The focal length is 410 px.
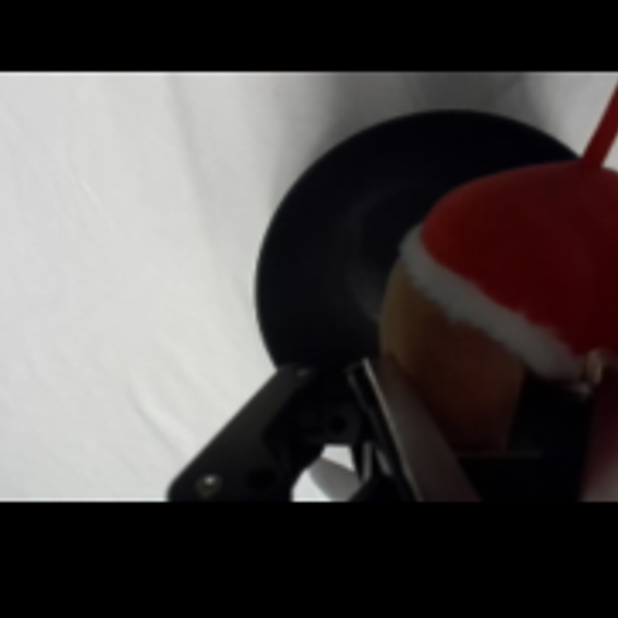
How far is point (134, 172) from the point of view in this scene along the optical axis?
0.852ft

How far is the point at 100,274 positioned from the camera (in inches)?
11.43

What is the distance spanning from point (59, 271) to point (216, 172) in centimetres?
13.5

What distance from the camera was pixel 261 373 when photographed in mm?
298

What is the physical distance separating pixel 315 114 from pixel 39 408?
1.009ft

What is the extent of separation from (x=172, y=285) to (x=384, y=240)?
14.4 centimetres

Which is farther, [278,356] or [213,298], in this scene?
[213,298]

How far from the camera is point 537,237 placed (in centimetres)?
10.7

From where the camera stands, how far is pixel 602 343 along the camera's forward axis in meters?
0.103

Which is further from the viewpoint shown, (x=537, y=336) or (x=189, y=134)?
(x=189, y=134)

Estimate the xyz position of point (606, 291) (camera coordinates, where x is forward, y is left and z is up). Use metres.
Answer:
(0.102, -0.078, 0.004)

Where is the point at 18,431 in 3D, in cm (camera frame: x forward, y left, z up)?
(35.7, 23.4, -9.9)

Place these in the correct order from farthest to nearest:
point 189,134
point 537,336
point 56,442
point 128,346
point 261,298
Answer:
point 56,442
point 128,346
point 189,134
point 261,298
point 537,336

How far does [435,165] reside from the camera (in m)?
0.213

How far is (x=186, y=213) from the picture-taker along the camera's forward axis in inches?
10.37

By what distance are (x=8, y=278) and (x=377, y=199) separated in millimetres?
261

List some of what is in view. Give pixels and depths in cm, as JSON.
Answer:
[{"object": "potato", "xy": [544, 305], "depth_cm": 10.5}, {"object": "black bowl", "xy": [339, 264], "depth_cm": 24.7}]

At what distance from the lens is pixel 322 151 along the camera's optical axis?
0.235 meters
